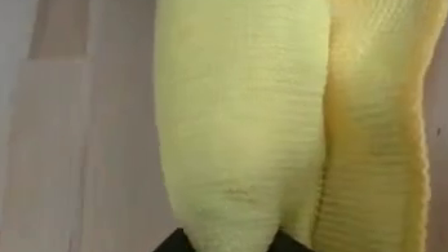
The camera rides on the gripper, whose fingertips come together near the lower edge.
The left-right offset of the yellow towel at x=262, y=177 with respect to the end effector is 0.8 centimetres right.
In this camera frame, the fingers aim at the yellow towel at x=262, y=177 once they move up.
